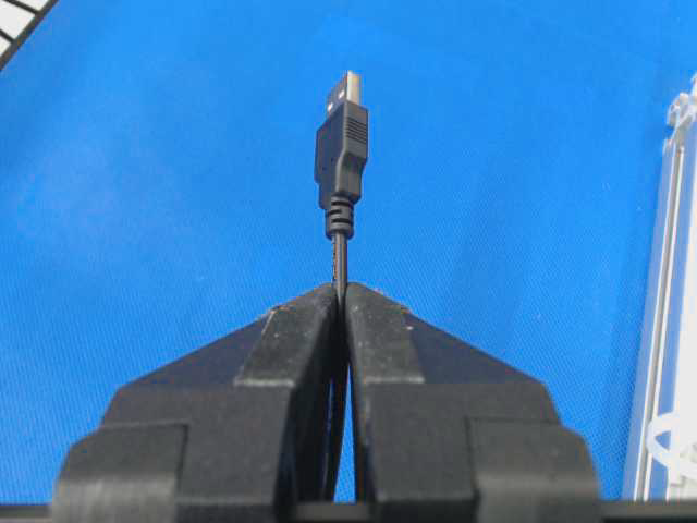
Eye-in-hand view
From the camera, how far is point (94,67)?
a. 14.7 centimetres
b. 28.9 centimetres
b
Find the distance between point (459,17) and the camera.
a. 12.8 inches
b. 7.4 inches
a
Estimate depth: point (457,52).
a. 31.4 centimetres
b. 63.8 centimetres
a
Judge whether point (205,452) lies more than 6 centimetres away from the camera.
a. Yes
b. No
a
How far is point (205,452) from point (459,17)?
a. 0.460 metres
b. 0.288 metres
b
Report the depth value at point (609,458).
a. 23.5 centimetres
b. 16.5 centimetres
a
